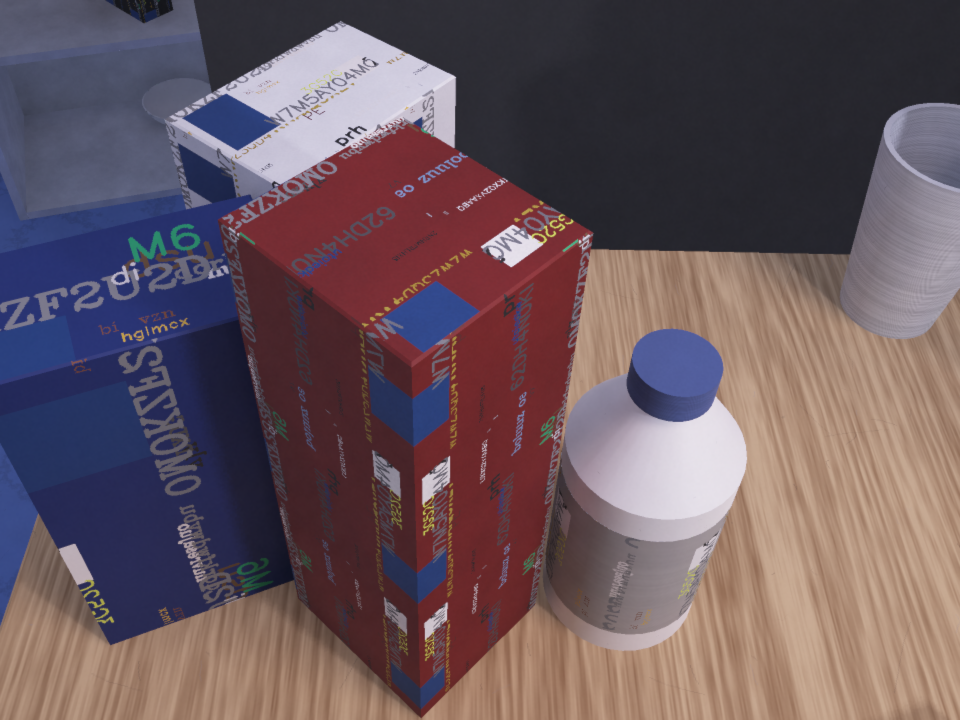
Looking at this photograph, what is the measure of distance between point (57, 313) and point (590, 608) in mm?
226

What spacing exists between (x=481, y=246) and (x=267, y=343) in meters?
0.07

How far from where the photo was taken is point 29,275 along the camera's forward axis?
1.040 ft

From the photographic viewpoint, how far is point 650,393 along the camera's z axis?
32.2 cm

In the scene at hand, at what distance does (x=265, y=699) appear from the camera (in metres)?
0.40

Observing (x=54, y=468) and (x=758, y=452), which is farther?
(x=758, y=452)

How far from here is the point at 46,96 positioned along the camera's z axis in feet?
6.51

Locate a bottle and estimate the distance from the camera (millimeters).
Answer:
(642, 494), 338 millimeters

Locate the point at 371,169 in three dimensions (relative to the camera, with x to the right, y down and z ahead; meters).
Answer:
(-0.031, -0.054, 0.282)

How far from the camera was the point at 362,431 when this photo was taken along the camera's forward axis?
276mm

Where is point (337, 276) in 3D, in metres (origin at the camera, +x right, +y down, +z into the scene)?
(-0.036, -0.021, 0.253)

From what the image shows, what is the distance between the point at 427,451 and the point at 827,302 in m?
0.36

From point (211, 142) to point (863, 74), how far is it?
2.014 feet

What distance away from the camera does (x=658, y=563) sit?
36.1 cm

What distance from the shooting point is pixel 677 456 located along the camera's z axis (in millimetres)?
334

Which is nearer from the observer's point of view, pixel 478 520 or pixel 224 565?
pixel 478 520

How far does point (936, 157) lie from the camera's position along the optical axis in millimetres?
517

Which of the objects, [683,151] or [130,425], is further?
[683,151]
